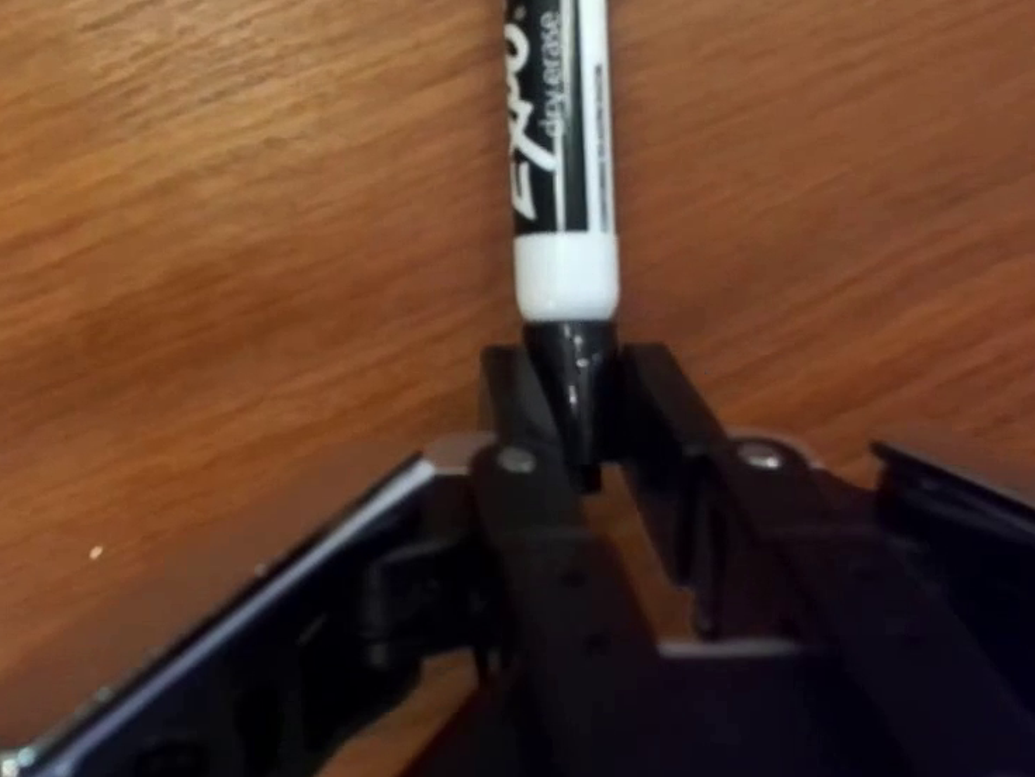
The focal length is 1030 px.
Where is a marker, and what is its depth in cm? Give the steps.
Pixel: (558, 61)
Edges: (510, 132), (611, 128)
Size in the image = sqrt((611 - 510)**2 + (132 - 128)**2) = 101 px
Real size ~ 1.6 cm
Distance from the camera = focal length * real size / size in the image = 1030 * 1.6 / 101 = 16.3 cm
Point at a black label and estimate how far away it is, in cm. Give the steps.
Pixel: (546, 138)
Edges: (507, 41), (577, 38)
Size in the image = sqrt((577 - 507)**2 + (41 - 38)**2) = 70 px
Real size ~ 1.1 cm
Distance from the camera = focal length * real size / size in the image = 1030 * 1.1 / 70 = 16.2 cm
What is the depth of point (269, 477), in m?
0.20
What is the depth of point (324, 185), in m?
0.19
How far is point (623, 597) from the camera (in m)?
0.10
